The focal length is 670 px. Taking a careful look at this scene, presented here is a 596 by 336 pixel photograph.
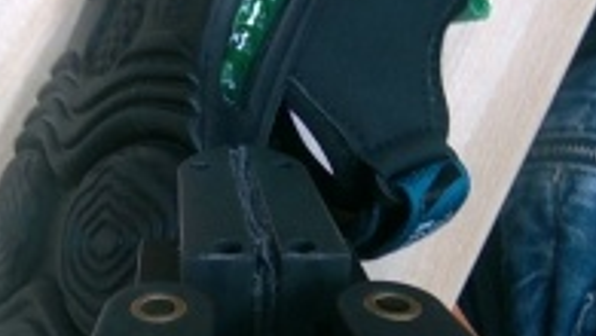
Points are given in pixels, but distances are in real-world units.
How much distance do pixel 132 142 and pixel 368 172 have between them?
0.049 meters

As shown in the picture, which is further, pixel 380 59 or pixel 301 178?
pixel 380 59

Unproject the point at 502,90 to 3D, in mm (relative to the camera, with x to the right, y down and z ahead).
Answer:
(67, -25, 239)

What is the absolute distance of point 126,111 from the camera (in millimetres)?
134

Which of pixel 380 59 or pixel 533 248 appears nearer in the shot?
pixel 380 59

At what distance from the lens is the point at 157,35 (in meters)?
0.142

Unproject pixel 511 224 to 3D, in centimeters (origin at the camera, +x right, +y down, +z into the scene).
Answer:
(8.9, 2.5, 29.8)

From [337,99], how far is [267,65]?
0.062ft

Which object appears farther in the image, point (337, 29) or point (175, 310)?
point (337, 29)

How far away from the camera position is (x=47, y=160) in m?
0.153

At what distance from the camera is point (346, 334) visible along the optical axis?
76 millimetres

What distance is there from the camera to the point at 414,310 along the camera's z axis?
82 mm

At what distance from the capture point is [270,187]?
0.351 ft

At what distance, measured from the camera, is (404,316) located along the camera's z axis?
79 millimetres

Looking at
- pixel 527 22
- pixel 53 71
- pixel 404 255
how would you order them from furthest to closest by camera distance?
1. pixel 527 22
2. pixel 404 255
3. pixel 53 71

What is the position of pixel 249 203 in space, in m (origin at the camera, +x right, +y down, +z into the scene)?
(-0.008, 0.005, 0.100)

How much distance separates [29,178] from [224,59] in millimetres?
61

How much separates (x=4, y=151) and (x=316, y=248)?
0.388 feet

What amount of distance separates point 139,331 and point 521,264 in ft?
0.805

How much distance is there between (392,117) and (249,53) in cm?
3.6

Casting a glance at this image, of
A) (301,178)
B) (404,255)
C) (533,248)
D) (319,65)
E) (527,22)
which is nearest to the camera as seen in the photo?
(301,178)

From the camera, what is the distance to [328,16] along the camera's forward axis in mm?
146

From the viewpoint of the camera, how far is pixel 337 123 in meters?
0.140
